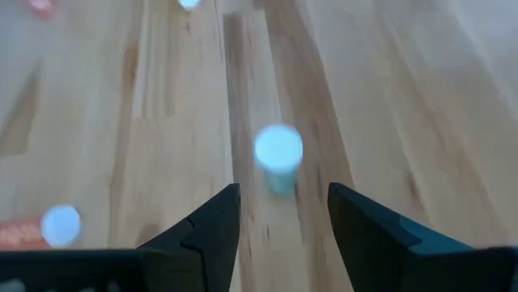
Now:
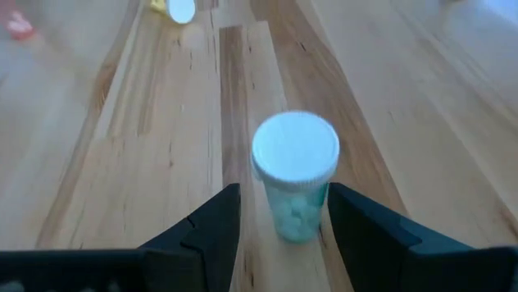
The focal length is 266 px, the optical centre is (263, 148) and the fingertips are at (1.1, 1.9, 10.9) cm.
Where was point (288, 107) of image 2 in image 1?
[279, 98]
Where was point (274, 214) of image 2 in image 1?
[267, 180]
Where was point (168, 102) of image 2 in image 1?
[186, 87]
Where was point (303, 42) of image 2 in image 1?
[294, 36]
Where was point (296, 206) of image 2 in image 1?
[280, 177]
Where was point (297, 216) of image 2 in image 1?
[281, 182]
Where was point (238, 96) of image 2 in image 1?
[240, 85]
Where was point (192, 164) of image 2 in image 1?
[210, 144]
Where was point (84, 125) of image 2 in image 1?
[121, 106]
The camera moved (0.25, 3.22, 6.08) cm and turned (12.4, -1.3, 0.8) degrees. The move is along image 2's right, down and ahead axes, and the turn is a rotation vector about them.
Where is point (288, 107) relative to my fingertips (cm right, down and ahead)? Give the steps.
In image 1: (279, 98)
Lens distortion: small
With the camera's turn undone = (279, 98) rotated by (-12.4, 1.3, -0.8) degrees = (284, 156)
Disparity in y = 156 - 107 = 49 px
Pixels from centre = 156 - 148 = 8 px
Depth = (focal length * move down - pixels from centre * move ahead) / disparity = (266 * 3.22 - 8 * 6.08) / 49 = (856.52 - 48.64) / 49 = 807.88 / 49 = 16.5 cm
Right of the camera = (x - centre x) * depth / focal length = (288 - 263) * 16.5 / 266 = 1.6 cm
Down from the camera = (y - centre y) * depth / focal length = (107 - 148) * 16.5 / 266 = -2.5 cm
Offset = (right, down, depth) - fingertips = (1.6, -2.5, 16.5) - (1.1, 1.9, 10.9) = (0.5, -4.4, 5.6) cm
Between the fingers? no
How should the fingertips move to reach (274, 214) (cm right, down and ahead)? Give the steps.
In image 1: (267, 180)
Lens distortion: small
With the camera's turn undone = (267, 180) rotated by (-12.4, 1.3, -0.8) degrees = (274, 241)
Disparity in y = 241 - 214 = 27 px
Pixels from centre = 241 - 148 = 93 px
Depth = (focal length * move down - pixels from centre * move ahead) / disparity = (266 * 3.22 - 93 * 6.08) / 27 = (856.52 - 565.44) / 27 = 291.08 / 27 = 10.8 cm
Right of the camera = (x - centre x) * depth / focal length = (274 - 263) * 10.8 / 266 = 0.4 cm
Down from the camera = (y - centre y) * depth / focal length = (214 - 148) * 10.8 / 266 = 2.7 cm
Offset = (right, down, depth) - fingertips = (0.4, 2.7, 10.8) - (1.1, 1.9, 10.9) = (-0.7, 0.8, -0.1) cm
Between the fingers? yes
